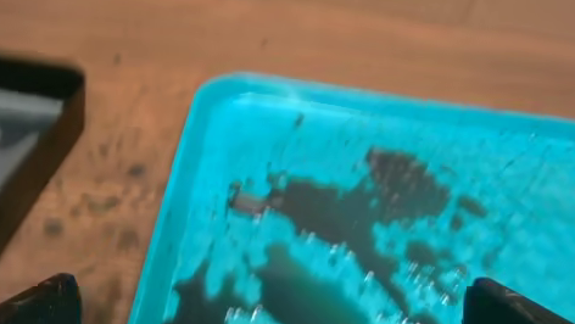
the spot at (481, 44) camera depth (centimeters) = 54
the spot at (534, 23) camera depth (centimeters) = 59
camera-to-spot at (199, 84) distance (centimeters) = 36
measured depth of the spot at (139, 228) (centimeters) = 24
